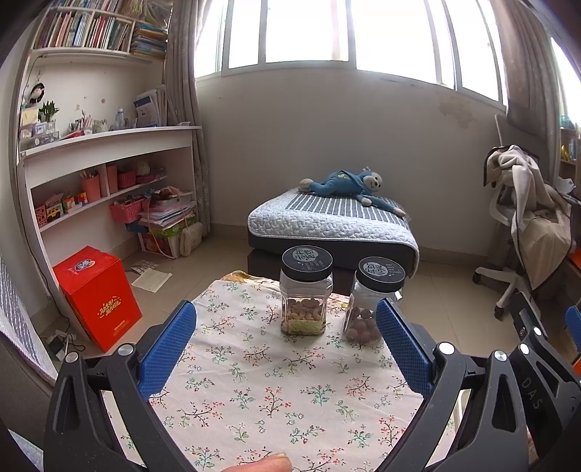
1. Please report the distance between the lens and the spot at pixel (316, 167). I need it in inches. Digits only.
45.4
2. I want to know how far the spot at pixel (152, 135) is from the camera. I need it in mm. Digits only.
817
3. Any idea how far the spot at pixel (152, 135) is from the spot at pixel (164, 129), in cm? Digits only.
6.3
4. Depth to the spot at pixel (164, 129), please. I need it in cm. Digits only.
83.2
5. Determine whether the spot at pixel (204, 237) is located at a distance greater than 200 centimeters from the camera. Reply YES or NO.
NO
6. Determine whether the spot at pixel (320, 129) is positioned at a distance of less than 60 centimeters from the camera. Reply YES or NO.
NO
